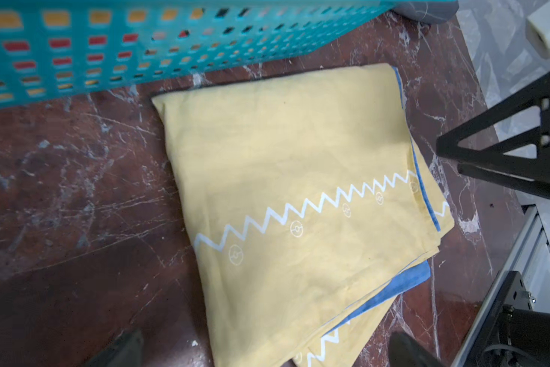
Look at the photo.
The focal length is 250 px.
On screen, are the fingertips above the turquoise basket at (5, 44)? No.
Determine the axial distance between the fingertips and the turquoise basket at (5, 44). About 0.017 m.
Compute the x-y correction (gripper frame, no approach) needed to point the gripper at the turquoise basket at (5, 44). Move the gripper 0.070 m left and 0.093 m up.
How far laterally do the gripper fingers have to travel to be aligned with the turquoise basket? Maybe 0.070 m left.
